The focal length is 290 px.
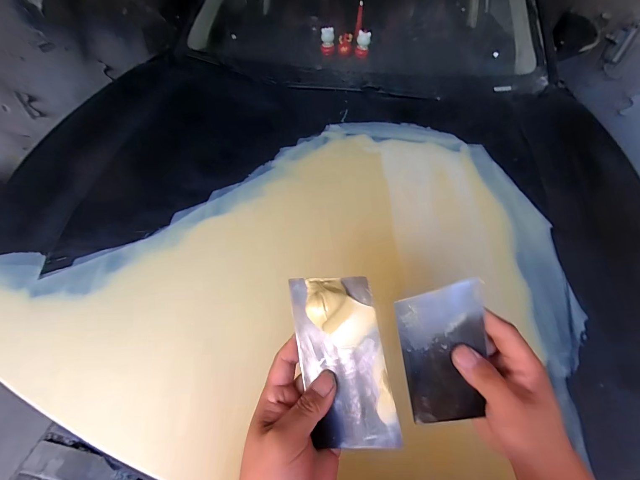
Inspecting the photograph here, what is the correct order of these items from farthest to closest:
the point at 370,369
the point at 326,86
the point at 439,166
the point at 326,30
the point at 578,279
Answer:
the point at 326,30, the point at 326,86, the point at 439,166, the point at 578,279, the point at 370,369

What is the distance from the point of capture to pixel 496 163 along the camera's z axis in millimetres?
648

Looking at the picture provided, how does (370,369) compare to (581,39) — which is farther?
(581,39)

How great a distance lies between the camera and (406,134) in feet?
2.342

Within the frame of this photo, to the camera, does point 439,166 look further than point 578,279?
Yes

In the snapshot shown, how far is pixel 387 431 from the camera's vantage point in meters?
0.217

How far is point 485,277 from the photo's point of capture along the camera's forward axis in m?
0.463

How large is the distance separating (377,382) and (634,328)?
0.464 m

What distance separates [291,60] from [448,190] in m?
0.827

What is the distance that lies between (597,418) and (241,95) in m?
1.004

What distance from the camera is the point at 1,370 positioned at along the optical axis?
458mm

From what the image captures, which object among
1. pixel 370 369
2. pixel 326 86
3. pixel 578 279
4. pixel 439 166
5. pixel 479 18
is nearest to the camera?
pixel 370 369

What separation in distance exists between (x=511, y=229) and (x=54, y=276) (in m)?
0.800

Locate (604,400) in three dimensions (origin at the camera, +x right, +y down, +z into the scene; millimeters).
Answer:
(386, 217, 388)

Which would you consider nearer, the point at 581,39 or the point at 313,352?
the point at 313,352

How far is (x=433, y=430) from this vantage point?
2.101 ft

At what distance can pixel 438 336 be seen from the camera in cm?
25.4

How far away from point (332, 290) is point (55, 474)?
1567mm

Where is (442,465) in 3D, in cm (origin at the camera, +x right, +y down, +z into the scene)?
(26.5, 48.9, 62.0)

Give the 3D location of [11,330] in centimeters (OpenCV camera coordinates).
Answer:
(-49.8, 14.5, 46.2)

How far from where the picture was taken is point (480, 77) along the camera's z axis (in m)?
1.025

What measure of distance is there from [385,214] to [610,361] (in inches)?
14.94

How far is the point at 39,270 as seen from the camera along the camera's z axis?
0.499 m
